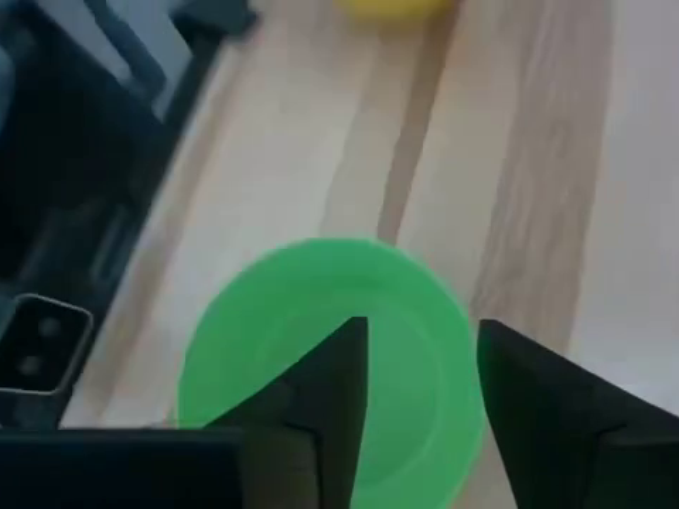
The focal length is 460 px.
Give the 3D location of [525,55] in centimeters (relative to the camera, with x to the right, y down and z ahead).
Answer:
(10.7, -11.4, 25.5)

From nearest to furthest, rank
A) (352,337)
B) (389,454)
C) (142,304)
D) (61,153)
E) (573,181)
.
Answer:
(352,337) → (389,454) → (573,181) → (142,304) → (61,153)

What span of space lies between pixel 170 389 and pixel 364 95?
191mm

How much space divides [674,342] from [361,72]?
0.217 meters

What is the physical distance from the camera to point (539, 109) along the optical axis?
0.795ft

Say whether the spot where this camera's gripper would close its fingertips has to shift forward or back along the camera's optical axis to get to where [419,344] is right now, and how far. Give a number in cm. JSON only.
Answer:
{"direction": "forward", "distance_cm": 10.3}

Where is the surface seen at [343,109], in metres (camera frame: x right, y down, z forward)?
(0.003, -0.084, 0.269)

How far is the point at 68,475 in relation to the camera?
3.9cm

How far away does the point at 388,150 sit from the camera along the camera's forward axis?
0.833 ft

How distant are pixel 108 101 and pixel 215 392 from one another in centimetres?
21.0

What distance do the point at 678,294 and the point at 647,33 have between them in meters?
0.151

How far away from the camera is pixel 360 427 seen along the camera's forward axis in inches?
3.62

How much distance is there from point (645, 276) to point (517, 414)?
0.167 metres

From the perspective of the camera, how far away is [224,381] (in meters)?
0.216

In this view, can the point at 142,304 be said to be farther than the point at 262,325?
Yes

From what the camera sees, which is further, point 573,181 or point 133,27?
point 133,27

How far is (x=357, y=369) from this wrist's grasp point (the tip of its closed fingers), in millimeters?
28

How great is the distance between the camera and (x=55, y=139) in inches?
12.17

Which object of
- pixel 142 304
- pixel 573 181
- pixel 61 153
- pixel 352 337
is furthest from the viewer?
pixel 61 153

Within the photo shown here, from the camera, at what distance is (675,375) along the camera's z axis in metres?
0.186

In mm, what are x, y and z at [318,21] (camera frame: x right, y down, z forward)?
(-12, -148, 296)

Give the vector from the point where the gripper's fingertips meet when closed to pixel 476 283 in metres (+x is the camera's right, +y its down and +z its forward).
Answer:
(0.046, -0.006, 0.112)

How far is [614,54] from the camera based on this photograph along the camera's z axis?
24.4cm

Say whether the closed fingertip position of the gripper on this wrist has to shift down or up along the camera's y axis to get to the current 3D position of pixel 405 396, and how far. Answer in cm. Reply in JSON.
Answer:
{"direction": "down", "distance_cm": 4.5}

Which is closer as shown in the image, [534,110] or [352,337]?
[352,337]

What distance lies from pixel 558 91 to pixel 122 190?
256mm

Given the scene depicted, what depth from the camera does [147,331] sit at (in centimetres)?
24.9
